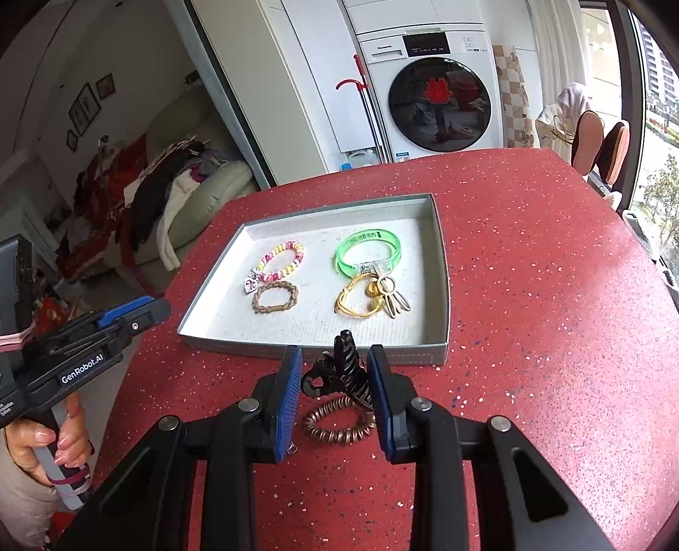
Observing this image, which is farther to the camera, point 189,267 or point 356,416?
point 189,267

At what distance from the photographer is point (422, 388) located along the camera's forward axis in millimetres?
196

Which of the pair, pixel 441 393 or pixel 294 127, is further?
pixel 294 127

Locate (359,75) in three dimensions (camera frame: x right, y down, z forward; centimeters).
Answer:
(9.8, -94.4, 101.5)

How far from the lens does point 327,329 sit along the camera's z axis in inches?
10.30

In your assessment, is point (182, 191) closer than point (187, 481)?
No

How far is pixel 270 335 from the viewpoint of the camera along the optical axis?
0.28 m

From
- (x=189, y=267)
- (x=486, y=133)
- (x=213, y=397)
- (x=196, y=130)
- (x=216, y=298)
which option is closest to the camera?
(x=213, y=397)

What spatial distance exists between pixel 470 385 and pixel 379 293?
0.409 feet

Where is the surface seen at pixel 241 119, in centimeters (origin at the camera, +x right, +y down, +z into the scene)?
(-42.5, -69.3, 99.5)

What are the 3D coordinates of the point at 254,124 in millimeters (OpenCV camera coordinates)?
(-363, -656, 996)

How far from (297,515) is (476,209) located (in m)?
0.40

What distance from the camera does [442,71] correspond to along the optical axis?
888mm

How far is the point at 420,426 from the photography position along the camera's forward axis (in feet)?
0.22

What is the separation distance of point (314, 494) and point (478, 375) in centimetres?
16.0

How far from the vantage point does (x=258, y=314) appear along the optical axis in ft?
1.00

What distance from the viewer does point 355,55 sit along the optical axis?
0.80 m

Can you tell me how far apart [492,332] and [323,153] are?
42.60 inches

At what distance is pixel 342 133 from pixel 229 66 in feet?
2.23

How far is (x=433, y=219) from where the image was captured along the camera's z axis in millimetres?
313

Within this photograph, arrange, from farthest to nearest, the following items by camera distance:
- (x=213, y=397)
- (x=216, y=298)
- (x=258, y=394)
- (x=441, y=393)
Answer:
(x=216, y=298) → (x=213, y=397) → (x=441, y=393) → (x=258, y=394)

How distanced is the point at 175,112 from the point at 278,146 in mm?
922

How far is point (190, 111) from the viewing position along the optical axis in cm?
122.9
